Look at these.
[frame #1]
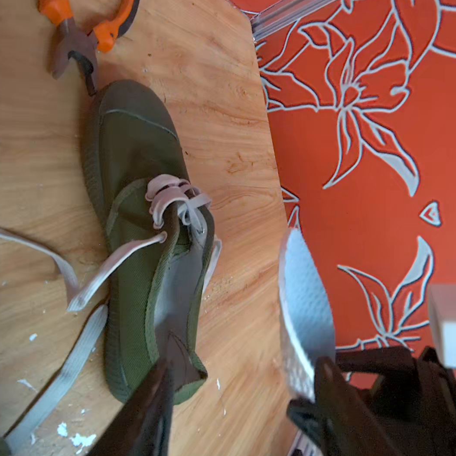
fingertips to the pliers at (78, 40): 0.272 m
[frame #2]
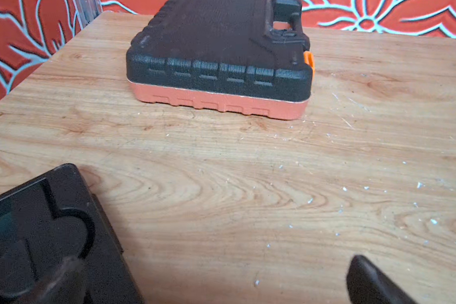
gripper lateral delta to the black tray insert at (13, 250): Left: 0.116 m
